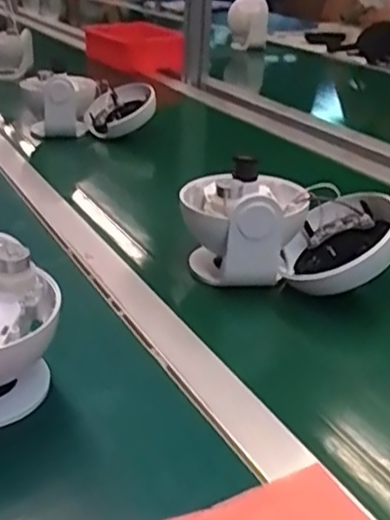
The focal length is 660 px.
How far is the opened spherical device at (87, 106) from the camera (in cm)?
102.5
